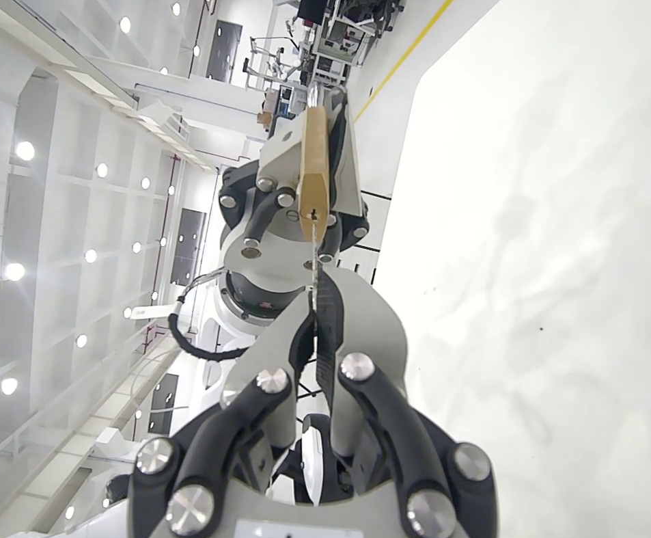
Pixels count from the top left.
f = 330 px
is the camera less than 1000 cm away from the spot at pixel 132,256 yes
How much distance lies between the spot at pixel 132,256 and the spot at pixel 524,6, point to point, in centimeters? approx. 669.9 cm
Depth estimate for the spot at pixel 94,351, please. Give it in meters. approx. 5.165 m
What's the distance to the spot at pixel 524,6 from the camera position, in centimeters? approx. 33.1 cm
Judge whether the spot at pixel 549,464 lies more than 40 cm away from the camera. no
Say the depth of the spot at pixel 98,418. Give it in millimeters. approx. 4911 mm
